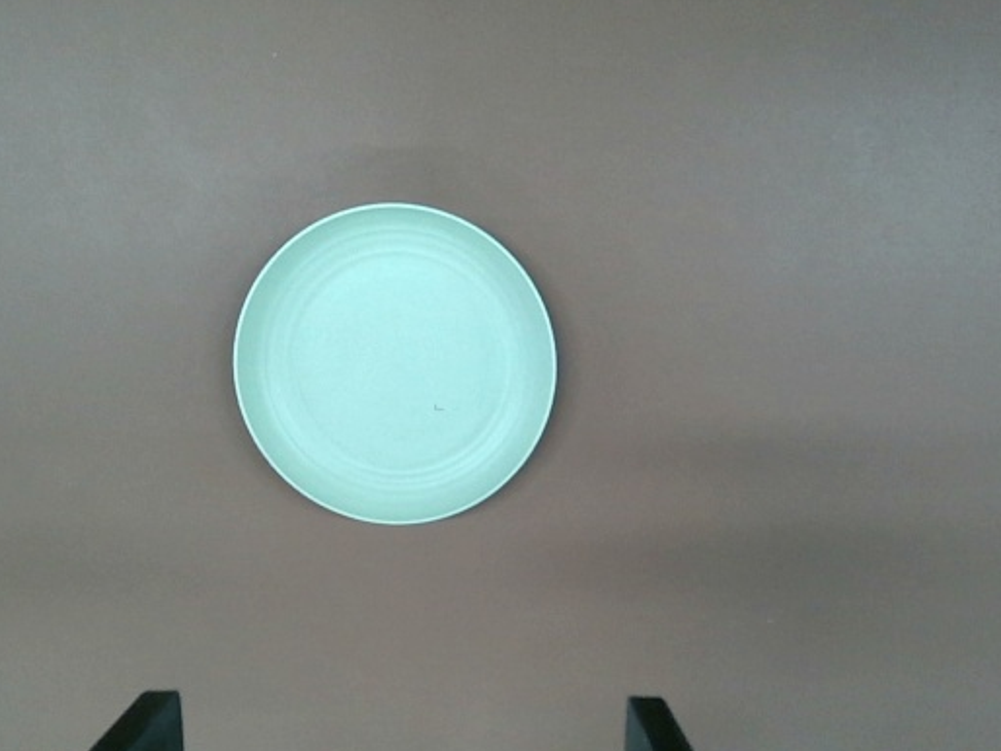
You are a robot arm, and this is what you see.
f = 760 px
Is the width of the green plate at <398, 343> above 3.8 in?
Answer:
Yes
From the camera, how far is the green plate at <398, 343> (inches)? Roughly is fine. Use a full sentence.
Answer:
Seen from the camera, the green plate at <398, 343> lies at a depth of 21 in.
